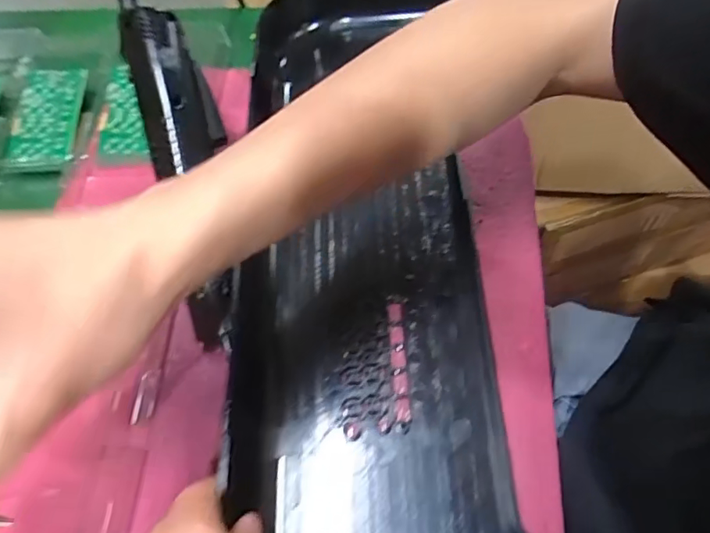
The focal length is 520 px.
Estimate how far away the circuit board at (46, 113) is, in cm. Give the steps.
Edge pixels: (57, 69), (37, 170)
True span ~ 8.1 cm
Apparent span = sqrt((57 - 37)**2 + (170 - 69)**2) = 103 px
Distance = focal length * true span / apparent span = 520 * 8.1 / 103 = 40.9 cm
